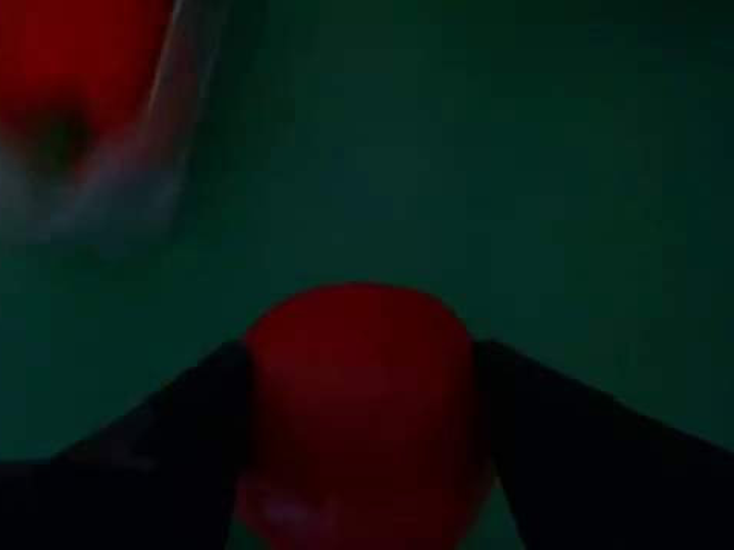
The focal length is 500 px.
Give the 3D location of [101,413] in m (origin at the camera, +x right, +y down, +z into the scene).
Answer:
(-0.118, 0.062, 0.209)

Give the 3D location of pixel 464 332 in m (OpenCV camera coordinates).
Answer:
(0.020, 0.012, 0.106)

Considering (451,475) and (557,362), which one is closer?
(451,475)

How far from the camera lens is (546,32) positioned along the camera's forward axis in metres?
0.232

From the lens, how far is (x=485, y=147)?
0.742 ft

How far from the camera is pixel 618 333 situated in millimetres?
218

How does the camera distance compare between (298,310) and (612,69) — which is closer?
(298,310)

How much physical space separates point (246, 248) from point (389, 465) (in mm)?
151

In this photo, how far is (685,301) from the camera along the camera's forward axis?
0.722 feet

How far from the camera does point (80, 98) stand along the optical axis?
0.156 metres

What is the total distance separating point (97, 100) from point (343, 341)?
5.14 inches

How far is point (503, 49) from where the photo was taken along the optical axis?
23.1 centimetres

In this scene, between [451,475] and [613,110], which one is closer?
[451,475]

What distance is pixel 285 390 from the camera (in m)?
0.089

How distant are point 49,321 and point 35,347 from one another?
1.3 cm

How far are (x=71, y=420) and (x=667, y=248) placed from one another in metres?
0.272

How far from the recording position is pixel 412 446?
3.46 inches

